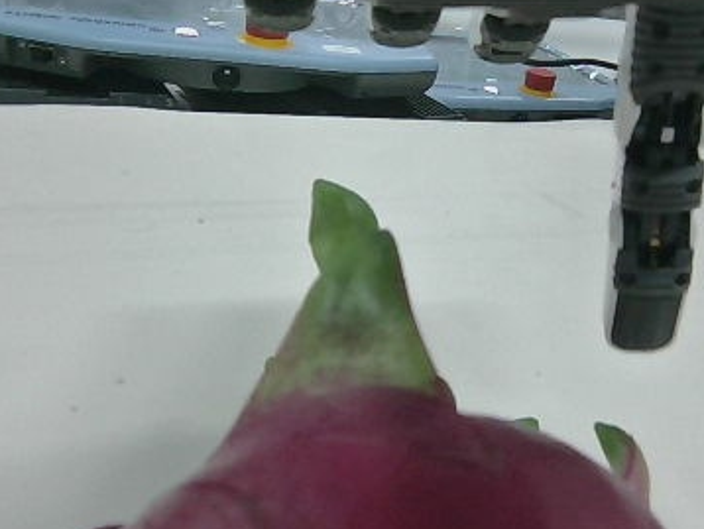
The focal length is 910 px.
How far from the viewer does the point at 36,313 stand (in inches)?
12.41

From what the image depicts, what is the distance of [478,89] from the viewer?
0.689 meters

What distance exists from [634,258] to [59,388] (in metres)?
0.191

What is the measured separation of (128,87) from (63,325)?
0.909 feet

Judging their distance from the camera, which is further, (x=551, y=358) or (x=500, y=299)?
(x=500, y=299)

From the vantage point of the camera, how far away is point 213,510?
123 millimetres

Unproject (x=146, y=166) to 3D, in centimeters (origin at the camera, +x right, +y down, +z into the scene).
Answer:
(-9.5, -4.6, 42.8)

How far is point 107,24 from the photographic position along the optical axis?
21.85 inches

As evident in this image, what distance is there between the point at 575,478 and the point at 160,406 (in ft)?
0.587

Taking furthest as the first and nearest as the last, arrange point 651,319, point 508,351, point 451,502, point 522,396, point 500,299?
point 500,299
point 508,351
point 522,396
point 651,319
point 451,502

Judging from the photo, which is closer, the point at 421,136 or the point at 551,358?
the point at 551,358

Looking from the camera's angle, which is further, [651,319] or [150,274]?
[150,274]

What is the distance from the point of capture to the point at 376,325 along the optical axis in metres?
0.185

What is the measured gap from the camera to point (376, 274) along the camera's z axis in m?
0.203

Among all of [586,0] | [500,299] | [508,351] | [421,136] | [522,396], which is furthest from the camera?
[421,136]

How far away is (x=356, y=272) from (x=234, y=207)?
213mm

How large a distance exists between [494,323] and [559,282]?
55 mm

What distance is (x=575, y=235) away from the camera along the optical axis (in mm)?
443

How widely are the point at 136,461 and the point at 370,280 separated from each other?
0.336ft

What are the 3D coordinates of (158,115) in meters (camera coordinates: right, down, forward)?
(-0.101, -0.079, 0.485)

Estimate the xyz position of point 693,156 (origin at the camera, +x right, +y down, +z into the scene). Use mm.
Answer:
(58, -18, 150)

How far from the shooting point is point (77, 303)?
1.061ft

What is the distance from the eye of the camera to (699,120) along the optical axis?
0.149m
